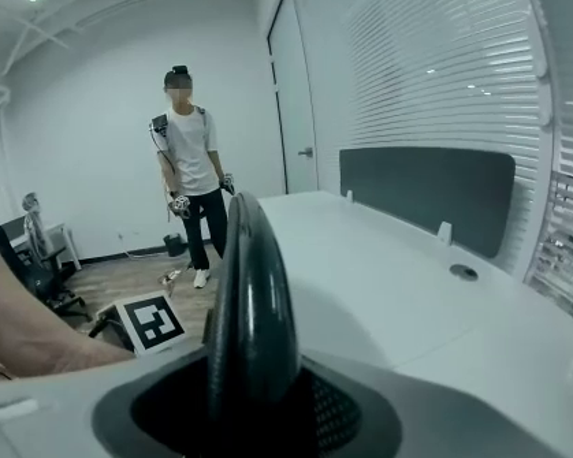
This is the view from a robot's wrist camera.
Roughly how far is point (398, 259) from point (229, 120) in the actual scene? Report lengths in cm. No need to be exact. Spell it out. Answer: two hundred thirty-three centimetres
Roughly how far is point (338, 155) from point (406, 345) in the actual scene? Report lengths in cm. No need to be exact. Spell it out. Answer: one hundred three centimetres
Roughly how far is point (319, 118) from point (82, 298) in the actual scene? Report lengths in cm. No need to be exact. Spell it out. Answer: two hundred sixty-seven centimetres
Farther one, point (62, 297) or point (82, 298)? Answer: point (82, 298)
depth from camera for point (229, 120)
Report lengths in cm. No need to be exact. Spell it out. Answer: two hundred seventeen centimetres
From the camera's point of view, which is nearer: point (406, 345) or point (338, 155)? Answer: point (406, 345)
